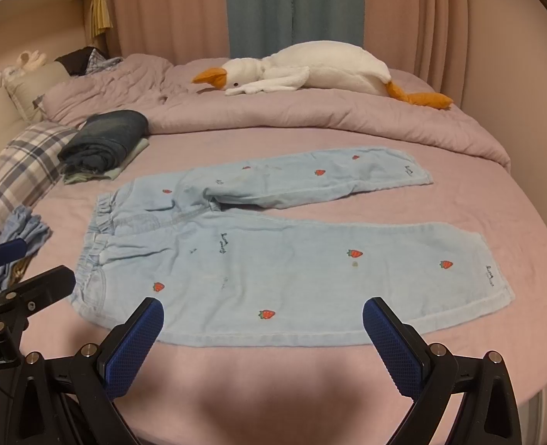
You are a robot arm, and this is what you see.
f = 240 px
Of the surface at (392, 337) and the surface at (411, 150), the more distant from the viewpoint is the surface at (411, 150).
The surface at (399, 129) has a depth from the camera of 0.498 m.
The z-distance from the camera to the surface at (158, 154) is 0.487 m.
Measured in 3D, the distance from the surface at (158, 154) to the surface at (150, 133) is 0.159 m.
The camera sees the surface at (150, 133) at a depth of 0.580 m.
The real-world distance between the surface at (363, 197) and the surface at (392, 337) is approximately 0.286 m.
